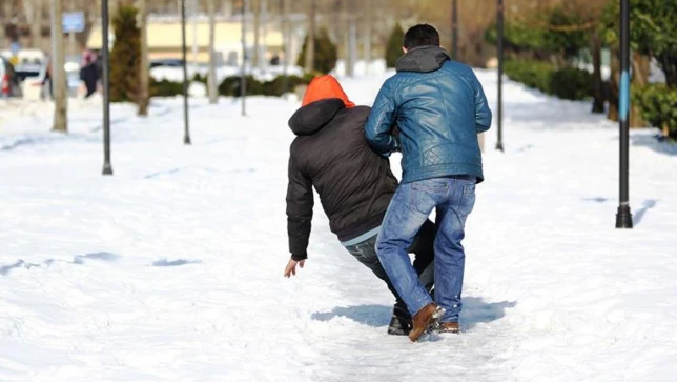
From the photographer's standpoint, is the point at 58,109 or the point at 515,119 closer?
the point at 58,109

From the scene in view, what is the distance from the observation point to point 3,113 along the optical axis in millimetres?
43636

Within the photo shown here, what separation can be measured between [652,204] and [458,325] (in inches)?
340

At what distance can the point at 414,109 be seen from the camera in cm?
837

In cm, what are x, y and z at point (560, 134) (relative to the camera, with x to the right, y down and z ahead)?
(487, -124, 3369)

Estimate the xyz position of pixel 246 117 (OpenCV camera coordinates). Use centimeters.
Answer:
(-263, -211, 4404)

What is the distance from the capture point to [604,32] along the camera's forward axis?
31.6 m

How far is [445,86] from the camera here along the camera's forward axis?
8.37 m

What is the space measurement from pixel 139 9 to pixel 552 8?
1256 cm

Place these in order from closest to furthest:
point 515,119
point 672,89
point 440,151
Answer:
1. point 440,151
2. point 672,89
3. point 515,119

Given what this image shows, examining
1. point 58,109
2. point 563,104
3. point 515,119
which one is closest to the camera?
point 58,109

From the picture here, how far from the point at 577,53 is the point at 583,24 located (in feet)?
62.4

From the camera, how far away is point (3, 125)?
127 ft

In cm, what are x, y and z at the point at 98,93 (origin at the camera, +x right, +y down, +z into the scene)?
(-896, -365, 5741)

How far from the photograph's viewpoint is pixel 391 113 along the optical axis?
27.3 feet

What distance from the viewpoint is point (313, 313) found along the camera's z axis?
9.84m

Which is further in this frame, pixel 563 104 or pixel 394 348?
pixel 563 104

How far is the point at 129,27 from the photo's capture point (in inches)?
1970

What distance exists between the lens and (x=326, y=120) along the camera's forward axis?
857cm

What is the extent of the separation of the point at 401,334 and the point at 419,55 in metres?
1.69

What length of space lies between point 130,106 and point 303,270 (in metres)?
39.6

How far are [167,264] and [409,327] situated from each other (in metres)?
3.95

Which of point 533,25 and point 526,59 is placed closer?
point 533,25
